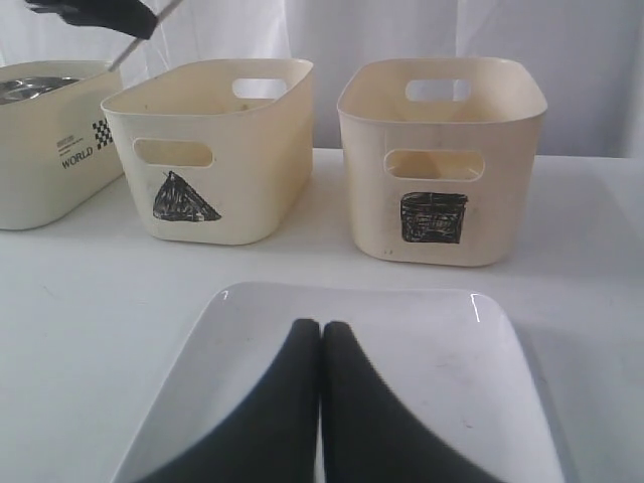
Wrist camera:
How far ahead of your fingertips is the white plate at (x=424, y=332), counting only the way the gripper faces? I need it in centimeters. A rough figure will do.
22
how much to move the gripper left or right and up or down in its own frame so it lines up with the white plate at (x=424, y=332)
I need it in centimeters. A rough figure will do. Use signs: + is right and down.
+8, +14
